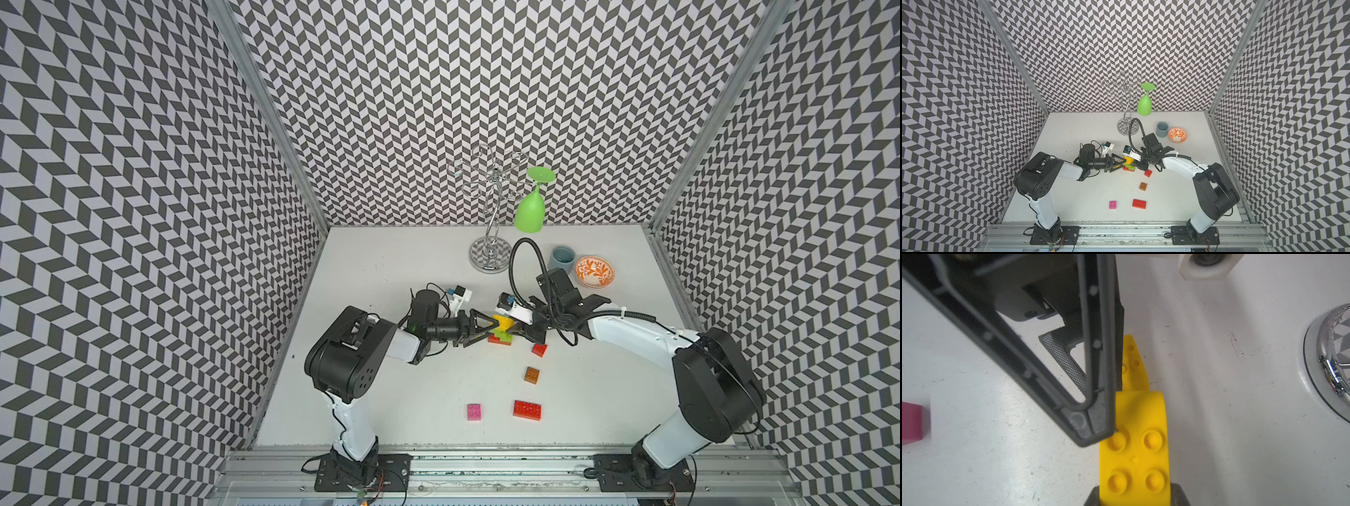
<question>Estimate the straight-line distance from the gripper tips to the rounded yellow brick at (1135, 464). In millimetres, please. A rough figure will do.</question>
<answer>23 mm, roughly.</answer>
